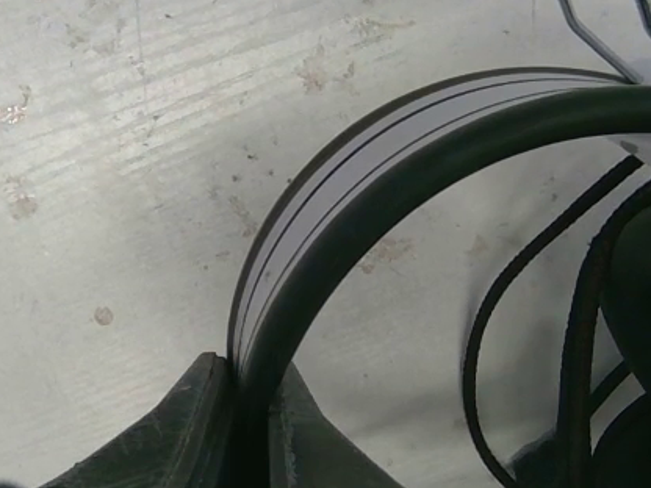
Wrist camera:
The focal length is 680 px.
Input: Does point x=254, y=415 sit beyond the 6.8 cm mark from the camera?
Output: Yes.
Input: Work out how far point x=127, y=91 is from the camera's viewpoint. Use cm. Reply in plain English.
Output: From the lens, point x=127, y=91 is about 22.6 cm away.
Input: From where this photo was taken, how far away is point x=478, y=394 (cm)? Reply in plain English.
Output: Point x=478, y=394 is at a depth of 25.9 cm.
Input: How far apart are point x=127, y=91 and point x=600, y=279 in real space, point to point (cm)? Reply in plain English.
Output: The actual distance between point x=127, y=91 and point x=600, y=279 is close to 15.7 cm.
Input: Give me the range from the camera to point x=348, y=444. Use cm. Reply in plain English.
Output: Seen from the camera, point x=348, y=444 lies at a depth of 9.2 cm.
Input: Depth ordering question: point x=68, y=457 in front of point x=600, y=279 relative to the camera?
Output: No.
